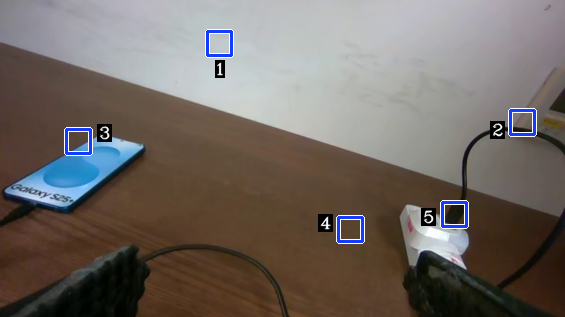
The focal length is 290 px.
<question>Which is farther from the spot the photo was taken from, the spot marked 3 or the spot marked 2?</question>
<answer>the spot marked 2</answer>
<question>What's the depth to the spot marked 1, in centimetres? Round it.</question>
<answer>59 cm</answer>
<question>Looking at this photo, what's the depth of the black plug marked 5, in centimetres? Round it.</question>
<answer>35 cm</answer>
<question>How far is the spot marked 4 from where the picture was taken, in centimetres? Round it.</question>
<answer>39 cm</answer>
